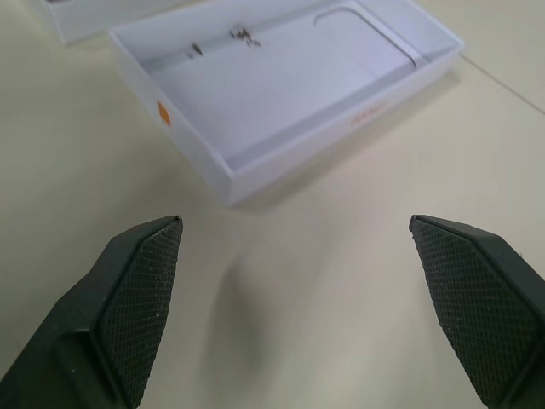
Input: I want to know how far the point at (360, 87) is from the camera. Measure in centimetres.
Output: Roughly 21.6 centimetres
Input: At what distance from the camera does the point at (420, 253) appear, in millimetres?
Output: Roughly 99 millimetres
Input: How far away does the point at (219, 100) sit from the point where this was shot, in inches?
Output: Roughly 7.2 inches
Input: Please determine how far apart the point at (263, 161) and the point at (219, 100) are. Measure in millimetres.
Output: Roughly 63 millimetres
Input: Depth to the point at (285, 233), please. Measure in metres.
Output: Roughly 0.151 metres
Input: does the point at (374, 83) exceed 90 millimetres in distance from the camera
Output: Yes
